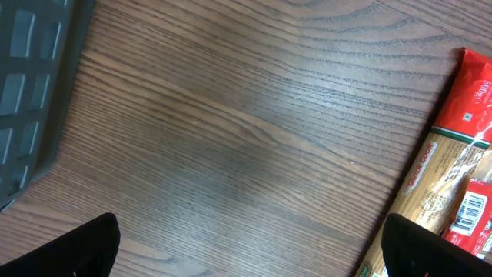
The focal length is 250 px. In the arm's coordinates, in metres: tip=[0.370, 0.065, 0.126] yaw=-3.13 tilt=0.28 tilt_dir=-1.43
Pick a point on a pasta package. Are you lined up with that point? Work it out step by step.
Pasta package: at (458, 139)
Spot straight below the gripper: (251, 150)
Error right in the picture ≈ 0.162 m
Error up in the picture ≈ 0.018 m
Picture right, in the arm's axes = (cos(yaw), sin(yaw)) = (cos(-3.13), sin(-3.13)) = (-1.000, -0.012)
Picture up, in the arm's axes = (-sin(yaw), cos(yaw)) = (0.012, -1.000)
Move = error right × picture right + error up × picture up = 0.162 × (-1.000, -0.012) + 0.018 × (0.012, -1.000) = (-0.162, -0.020) m
Target = tip + move = (0.370, 0.065) + (-0.162, -0.020) = (0.208, 0.045) m
Distance to move = √((-0.162)² + (-0.020)²) = 0.163 m
Lined up (within 0.02 m)? 0.163 ≥ 0.02, so no
